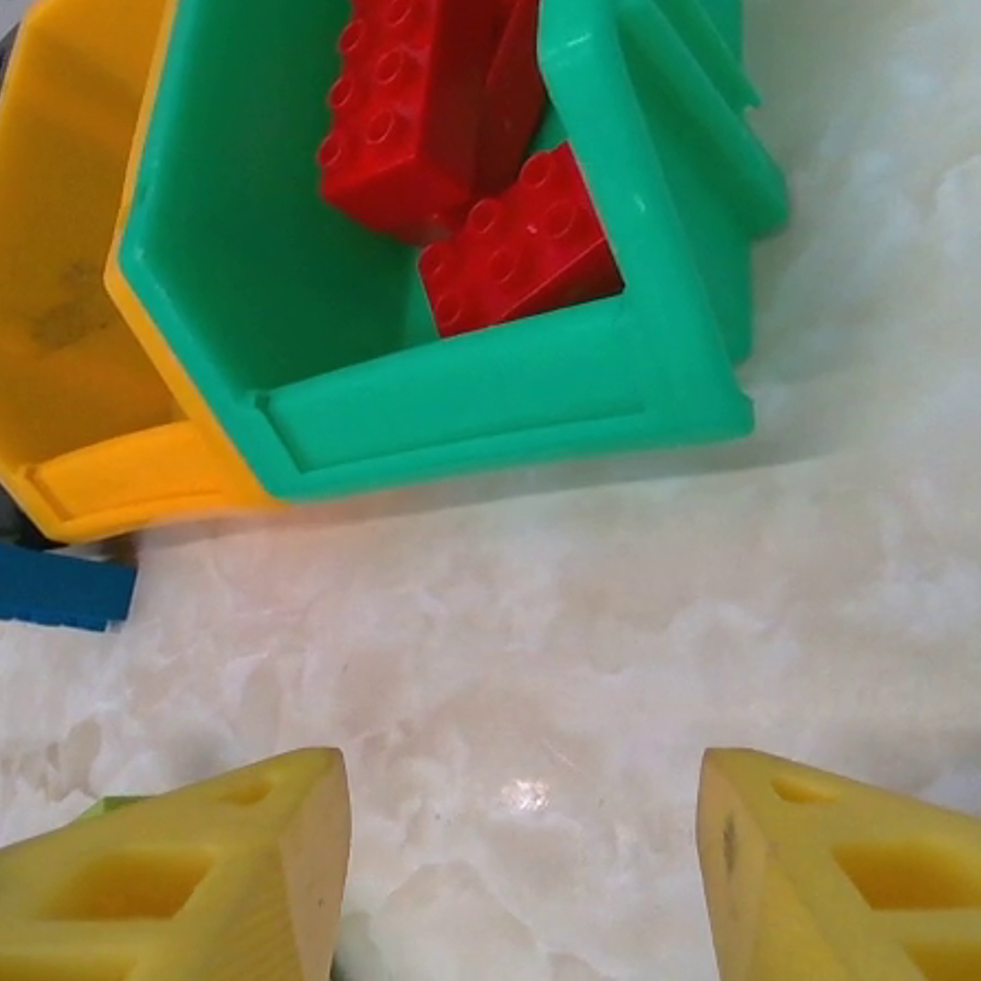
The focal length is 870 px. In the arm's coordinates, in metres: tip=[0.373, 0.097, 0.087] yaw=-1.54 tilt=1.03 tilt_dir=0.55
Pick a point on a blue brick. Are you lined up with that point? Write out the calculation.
Blue brick: pixel (3, 581)
Spot straight below the gripper: (801, 798)
Gap right in the image ≈ -0.234 m
Gap up in the image ≈ 0.066 m
Image right, in the arm's axes = (cos(yaw), sin(yaw)) = (cos(-1.54), sin(-1.54)) = (0.031, -1.000)
Image up, in the arm's axes = (-sin(yaw), cos(yaw)) = (1.000, 0.031)
Move = gap right * image right + gap up * image up = -0.234 * (0.031, -1.000) + 0.066 * (1.000, 0.031) = (0.059, 0.236) m
Goal = tip + move = (0.373, 0.097) + (0.059, 0.236) = (0.432, 0.333) m
Distance to move = sqrt(0.059^2 + 0.236^2) = 0.243 m
Lined up (within 0.02 m)? 0.243 >= 0.02, so no
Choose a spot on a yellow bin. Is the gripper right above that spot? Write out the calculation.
Yellow bin: pixel (38, 372)
Spot straight below the gripper: (801, 798)
Gap right in the image ≈ -0.214 m
Gap up in the image ≈ 0.130 m
Image right, in the arm's axes = (cos(yaw), sin(yaw)) = (cos(-1.54), sin(-1.54)) = (0.031, -1.000)
Image up, in the arm's axes = (-sin(yaw), cos(yaw)) = (1.000, 0.031)
Move = gap right * image right + gap up * image up = -0.214 * (0.031, -1.000) + 0.130 * (1.000, 0.031) = (0.123, 0.218) m
Goal = tip + move = (0.373, 0.097) + (0.123, 0.218) = (0.496, 0.315) m
Distance to move = sqrt(0.123^2 + 0.218^2) = 0.250 m
Lined up (within 0.02 m)? 0.250 >= 0.02, so no
